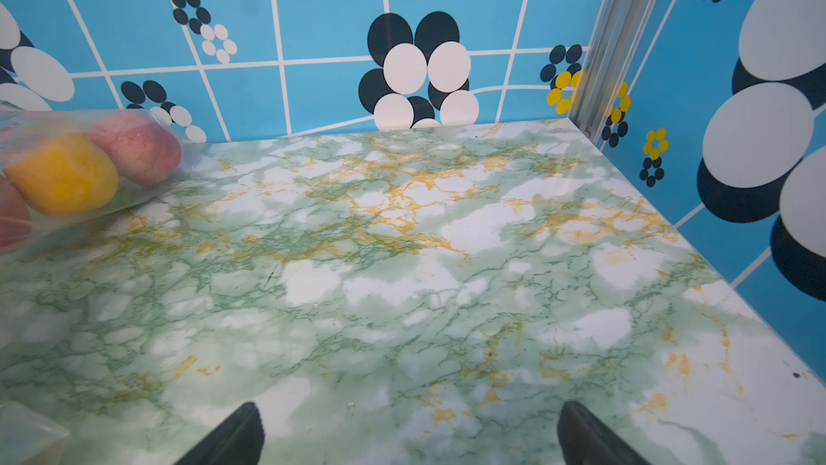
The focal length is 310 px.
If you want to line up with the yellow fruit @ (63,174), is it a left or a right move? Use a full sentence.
To grasp the yellow fruit @ (63,174), the jaws have to slide left.
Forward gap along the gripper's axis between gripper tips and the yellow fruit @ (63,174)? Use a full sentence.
To be level with the yellow fruit @ (63,174), the gripper must still advance 0.170 metres.
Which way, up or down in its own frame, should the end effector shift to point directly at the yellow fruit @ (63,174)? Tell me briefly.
It's up.
